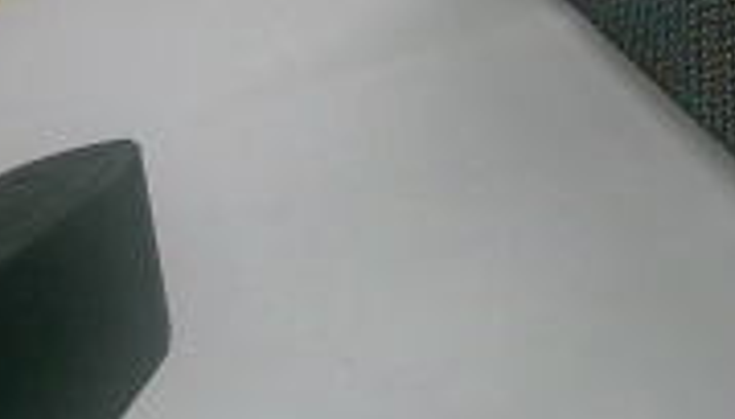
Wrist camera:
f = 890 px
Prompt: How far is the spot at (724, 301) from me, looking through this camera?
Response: 20.2 cm

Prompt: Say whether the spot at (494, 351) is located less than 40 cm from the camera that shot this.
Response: yes

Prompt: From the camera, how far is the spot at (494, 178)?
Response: 25.5 cm

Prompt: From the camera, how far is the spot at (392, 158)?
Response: 27.2 cm

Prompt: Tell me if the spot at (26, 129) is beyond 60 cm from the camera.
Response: no

